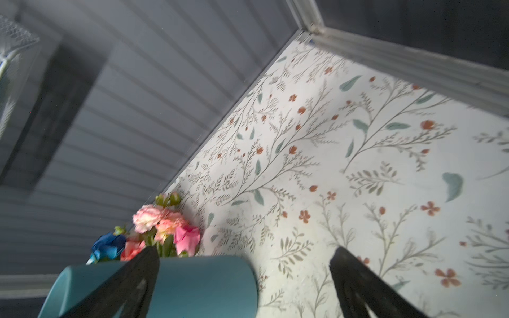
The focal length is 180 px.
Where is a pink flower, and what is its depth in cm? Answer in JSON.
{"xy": [186, 241], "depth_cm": 34.2}
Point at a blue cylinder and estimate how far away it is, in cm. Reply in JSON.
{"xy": [204, 286], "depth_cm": 20.0}
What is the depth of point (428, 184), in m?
0.185
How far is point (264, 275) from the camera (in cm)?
26.3
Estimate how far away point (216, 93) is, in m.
0.469
